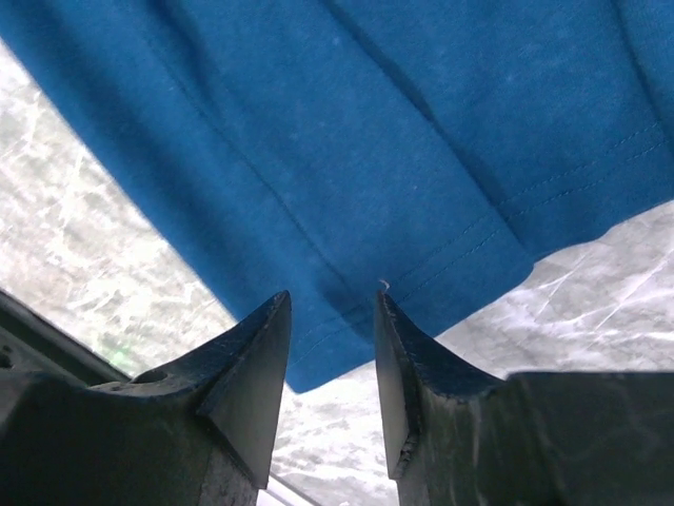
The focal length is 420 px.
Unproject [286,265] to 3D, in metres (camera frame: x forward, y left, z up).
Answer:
(0.172, 0.024, -0.006)

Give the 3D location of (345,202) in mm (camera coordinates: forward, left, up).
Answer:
(153, 0, 18)

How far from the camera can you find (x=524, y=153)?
13.3 centimetres

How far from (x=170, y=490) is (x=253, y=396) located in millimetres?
35

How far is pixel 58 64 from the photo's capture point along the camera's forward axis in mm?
145

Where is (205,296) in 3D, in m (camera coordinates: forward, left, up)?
(0.199, 0.067, -0.022)

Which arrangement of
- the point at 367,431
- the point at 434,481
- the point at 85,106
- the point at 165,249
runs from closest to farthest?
the point at 434,481
the point at 85,106
the point at 165,249
the point at 367,431

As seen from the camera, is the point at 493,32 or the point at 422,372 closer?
the point at 422,372

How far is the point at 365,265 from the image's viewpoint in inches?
6.43

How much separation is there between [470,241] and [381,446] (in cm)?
13.8

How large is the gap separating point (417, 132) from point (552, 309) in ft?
0.291

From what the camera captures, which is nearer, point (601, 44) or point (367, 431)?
point (601, 44)

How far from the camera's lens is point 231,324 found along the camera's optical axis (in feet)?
0.670

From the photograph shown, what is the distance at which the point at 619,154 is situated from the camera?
0.126 metres

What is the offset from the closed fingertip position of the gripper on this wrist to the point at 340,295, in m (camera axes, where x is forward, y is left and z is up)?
(0.024, -0.003, 0.000)

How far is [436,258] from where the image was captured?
6.18 inches

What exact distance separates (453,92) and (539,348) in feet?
0.365

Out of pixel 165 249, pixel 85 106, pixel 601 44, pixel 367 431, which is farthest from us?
pixel 367 431

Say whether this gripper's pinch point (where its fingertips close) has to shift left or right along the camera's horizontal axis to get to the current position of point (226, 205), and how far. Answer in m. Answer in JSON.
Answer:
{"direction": "left", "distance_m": 0.042}

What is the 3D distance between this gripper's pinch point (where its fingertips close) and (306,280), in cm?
2.7

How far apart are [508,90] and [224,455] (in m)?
0.122

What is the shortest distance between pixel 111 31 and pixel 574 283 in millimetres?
187

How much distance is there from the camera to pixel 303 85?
5.37 inches

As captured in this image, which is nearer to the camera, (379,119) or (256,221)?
(379,119)

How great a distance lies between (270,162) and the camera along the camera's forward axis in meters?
0.151

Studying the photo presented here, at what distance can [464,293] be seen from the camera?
160 millimetres

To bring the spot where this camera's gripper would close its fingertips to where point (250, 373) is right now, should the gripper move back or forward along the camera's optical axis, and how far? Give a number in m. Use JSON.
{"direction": "back", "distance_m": 0.058}
